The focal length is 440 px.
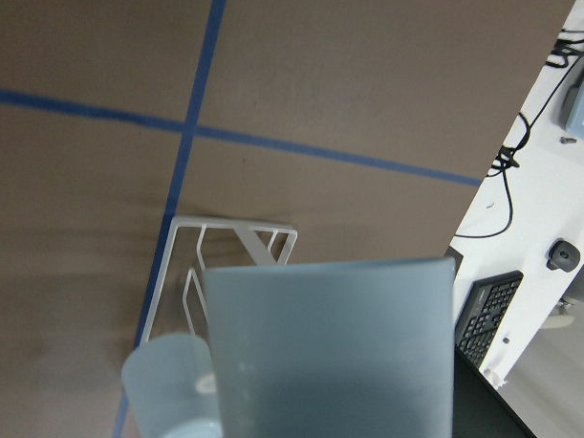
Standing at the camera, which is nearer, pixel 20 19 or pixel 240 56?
pixel 20 19

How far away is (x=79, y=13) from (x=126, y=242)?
0.675ft

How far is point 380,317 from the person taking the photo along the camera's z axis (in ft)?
0.563

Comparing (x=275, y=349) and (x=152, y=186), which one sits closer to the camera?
(x=275, y=349)

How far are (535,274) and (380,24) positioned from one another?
0.923 m

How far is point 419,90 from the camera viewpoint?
44.4 centimetres

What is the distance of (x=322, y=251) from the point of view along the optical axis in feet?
1.789

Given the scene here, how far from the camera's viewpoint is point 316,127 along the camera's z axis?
16.68 inches

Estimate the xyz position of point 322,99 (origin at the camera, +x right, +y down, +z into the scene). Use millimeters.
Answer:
(28, -110, 406)

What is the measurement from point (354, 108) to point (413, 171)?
134 millimetres

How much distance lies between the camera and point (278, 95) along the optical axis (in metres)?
0.386

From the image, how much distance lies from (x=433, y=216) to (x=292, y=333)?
0.464 metres

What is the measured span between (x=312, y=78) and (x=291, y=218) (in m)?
0.158

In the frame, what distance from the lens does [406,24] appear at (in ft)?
1.283

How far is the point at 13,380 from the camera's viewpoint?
480mm

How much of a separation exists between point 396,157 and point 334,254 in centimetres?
14.6

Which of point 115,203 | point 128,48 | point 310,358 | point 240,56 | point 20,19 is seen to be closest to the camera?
point 310,358

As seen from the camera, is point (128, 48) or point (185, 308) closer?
point (128, 48)

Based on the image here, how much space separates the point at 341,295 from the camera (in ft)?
0.545

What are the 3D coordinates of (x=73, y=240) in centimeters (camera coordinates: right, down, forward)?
(-19.6, 1.9, 39.8)

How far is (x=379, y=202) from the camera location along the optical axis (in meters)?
0.528

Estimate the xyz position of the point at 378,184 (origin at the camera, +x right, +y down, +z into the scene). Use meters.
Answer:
(0.099, -0.040, 0.507)

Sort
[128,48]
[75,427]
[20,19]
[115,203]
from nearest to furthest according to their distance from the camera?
[20,19]
[128,48]
[115,203]
[75,427]
